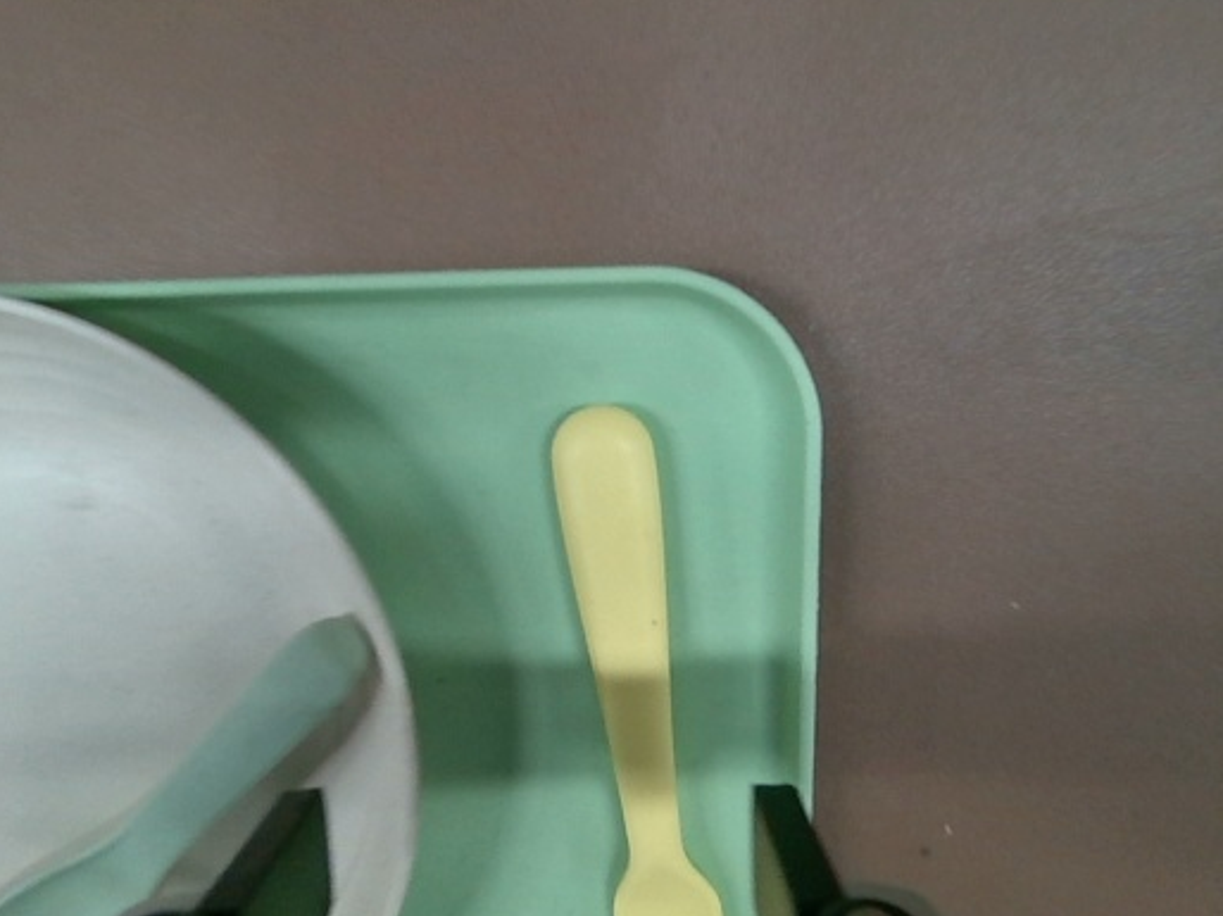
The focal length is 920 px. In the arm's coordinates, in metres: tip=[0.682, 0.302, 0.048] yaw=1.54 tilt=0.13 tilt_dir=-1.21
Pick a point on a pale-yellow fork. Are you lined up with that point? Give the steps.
Pale-yellow fork: pixel (641, 695)
Spot straight below the gripper: (577, 705)
Gap right in the image ≈ 0.015 m
Gap up in the image ≈ 0.005 m
Image right, in the arm's axes = (cos(yaw), sin(yaw)) = (cos(1.54), sin(1.54)) = (0.031, 1.000)
Image up, in the arm's axes = (-sin(yaw), cos(yaw)) = (-1.000, 0.031)
Move = gap right × image right + gap up × image up = 0.015 × (0.031, 1.000) + 0.005 × (-1.000, 0.031) = (-0.005, 0.015) m
Target = tip + move = (0.682, 0.302) + (-0.005, 0.015) = (0.677, 0.317) m
Distance to move = √((-0.005)² + 0.015²) = 0.016 m
Lined up (within 0.02 m)? 0.016 < 0.02, so yes
